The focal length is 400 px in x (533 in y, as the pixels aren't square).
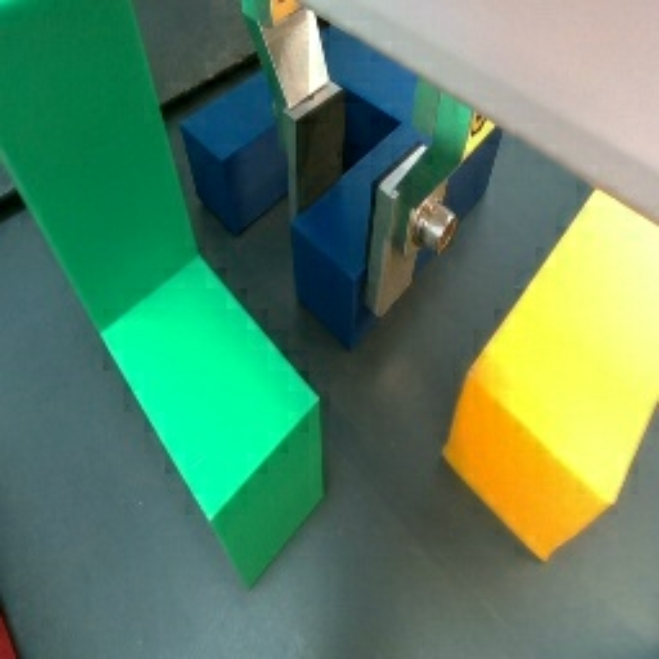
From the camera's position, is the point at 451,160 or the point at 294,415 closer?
the point at 294,415

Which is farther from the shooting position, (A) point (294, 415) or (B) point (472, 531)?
(B) point (472, 531)

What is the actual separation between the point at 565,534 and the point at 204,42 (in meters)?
0.252

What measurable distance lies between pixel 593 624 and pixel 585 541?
1.7 centimetres

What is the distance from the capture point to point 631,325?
108 millimetres

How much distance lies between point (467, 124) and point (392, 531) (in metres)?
0.089

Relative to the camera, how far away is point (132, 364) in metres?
0.097

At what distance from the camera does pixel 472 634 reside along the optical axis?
108 millimetres

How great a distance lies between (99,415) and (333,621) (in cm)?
9.6

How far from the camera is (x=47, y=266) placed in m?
0.178

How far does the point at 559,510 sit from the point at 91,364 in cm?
15.8

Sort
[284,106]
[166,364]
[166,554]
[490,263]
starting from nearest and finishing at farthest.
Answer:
[166,364] < [166,554] < [284,106] < [490,263]

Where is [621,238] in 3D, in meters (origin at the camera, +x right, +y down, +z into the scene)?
(0.094, -0.022, 0.125)

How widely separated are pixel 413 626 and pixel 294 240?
109 millimetres

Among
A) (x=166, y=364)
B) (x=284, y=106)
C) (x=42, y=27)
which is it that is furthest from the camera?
(x=284, y=106)

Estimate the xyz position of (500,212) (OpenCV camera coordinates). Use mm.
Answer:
(84, -42, 188)

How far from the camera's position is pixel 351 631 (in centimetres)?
10.9

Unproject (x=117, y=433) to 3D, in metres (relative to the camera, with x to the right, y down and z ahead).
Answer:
(-0.071, 0.026, 0.138)

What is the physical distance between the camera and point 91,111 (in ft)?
0.259

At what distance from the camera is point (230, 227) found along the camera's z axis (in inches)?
7.22

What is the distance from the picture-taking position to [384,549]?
0.119m

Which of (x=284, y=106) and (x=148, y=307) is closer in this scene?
(x=148, y=307)

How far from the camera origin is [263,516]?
98 mm
